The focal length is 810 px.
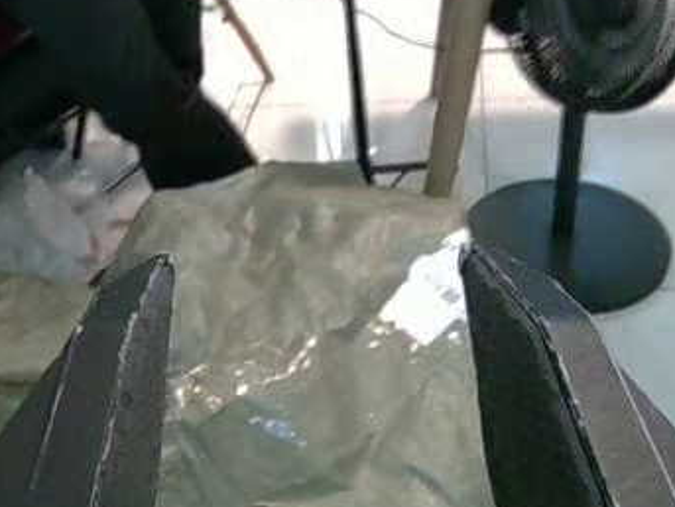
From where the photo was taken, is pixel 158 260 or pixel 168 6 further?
pixel 168 6

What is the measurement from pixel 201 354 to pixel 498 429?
604 millimetres

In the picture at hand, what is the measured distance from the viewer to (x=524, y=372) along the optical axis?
0.091 m

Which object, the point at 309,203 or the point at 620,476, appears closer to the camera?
the point at 620,476

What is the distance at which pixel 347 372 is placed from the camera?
0.664 meters

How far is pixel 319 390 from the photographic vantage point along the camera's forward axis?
65.0cm

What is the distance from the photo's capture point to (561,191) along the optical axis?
1.129 metres

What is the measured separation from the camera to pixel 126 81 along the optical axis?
85.3 centimetres

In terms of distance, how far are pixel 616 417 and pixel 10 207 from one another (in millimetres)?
1007

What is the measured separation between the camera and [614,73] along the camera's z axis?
3.050ft

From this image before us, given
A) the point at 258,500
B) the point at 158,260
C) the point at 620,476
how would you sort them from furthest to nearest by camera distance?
the point at 258,500, the point at 158,260, the point at 620,476

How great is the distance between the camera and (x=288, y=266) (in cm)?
74.3

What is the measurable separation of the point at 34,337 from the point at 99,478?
74.5cm

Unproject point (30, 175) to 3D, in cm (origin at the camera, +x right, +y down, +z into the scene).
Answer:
(-41.7, -10.5, 105.0)

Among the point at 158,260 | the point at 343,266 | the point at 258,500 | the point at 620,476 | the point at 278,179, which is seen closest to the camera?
the point at 620,476

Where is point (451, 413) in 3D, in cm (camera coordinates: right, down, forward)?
(8.4, 12.0, 63.7)

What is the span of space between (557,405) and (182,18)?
3.053 ft

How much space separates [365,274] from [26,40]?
1.713 feet

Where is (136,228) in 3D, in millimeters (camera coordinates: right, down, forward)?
(-211, -26, 830)

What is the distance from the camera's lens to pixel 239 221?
0.814 m

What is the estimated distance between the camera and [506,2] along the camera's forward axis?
2.981 ft

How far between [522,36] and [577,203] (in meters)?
0.314

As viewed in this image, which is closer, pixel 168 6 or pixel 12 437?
pixel 12 437
